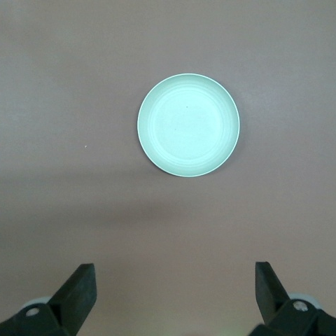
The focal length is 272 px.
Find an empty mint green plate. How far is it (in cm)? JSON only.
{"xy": [188, 125], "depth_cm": 61.5}
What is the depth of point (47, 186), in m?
0.635
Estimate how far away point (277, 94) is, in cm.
60.9
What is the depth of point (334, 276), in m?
0.673
